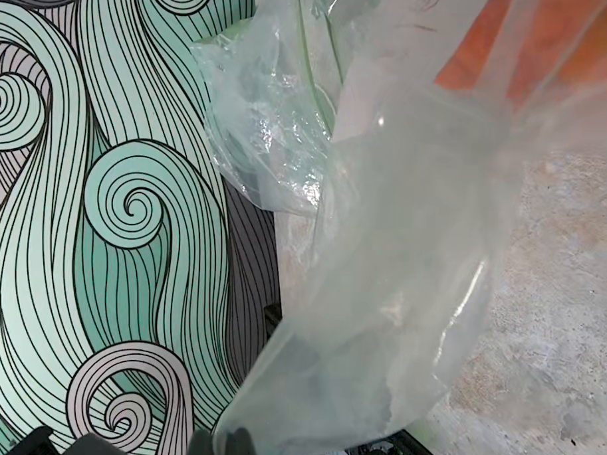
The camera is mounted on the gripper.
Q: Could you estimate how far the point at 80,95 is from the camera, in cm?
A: It's about 52.8 cm away.
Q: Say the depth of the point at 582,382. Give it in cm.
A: The point at 582,382 sits about 30.0 cm away.
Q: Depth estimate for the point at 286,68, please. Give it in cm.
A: It's 48.1 cm away.
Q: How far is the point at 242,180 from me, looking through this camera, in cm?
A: Somewhere near 58.0 cm.
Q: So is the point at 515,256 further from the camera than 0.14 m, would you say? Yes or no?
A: yes
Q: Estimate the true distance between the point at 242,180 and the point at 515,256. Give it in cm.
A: About 34.5 cm.
